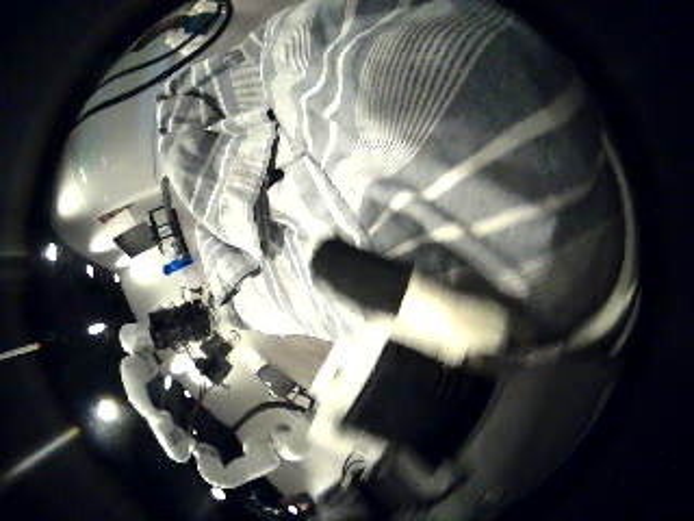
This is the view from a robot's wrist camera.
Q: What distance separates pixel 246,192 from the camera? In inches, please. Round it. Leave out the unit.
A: 4
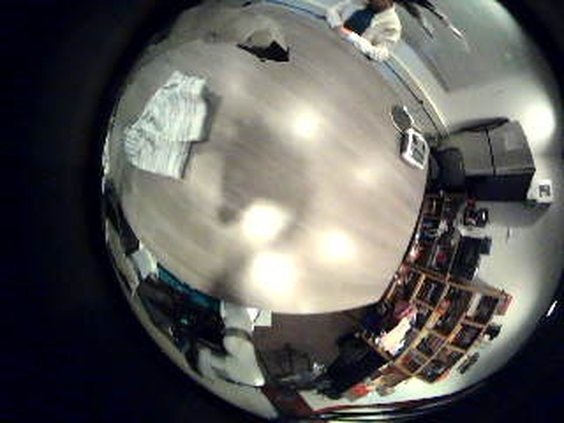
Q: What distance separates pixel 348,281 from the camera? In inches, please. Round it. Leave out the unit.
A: 16
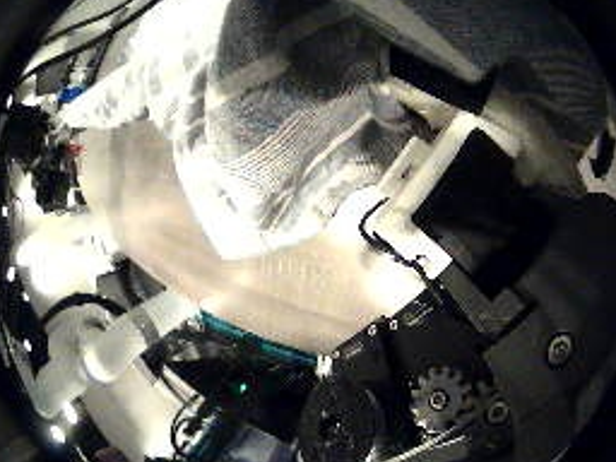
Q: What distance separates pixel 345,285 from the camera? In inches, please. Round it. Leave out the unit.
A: 6
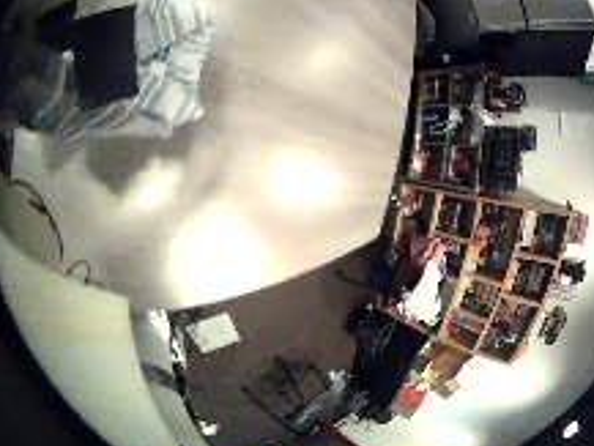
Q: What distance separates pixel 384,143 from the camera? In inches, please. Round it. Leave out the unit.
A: 17
